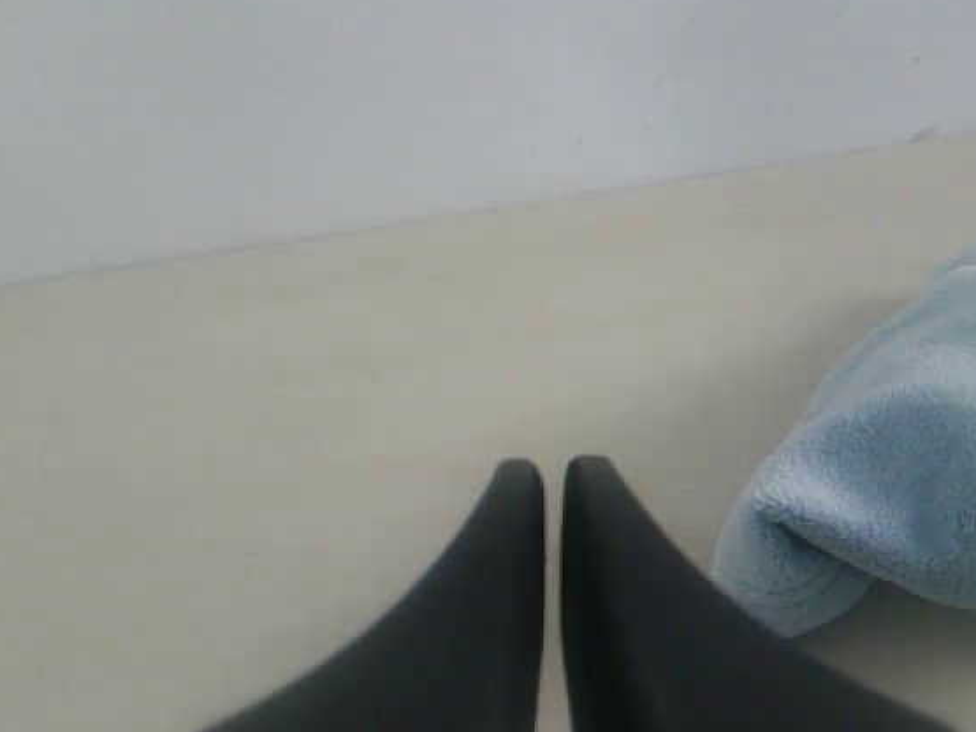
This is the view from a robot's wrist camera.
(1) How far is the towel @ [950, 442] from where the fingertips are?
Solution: 19.8cm
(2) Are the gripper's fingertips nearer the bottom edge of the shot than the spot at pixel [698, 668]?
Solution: no
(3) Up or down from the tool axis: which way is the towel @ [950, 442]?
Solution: down
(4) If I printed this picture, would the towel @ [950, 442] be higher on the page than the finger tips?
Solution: yes
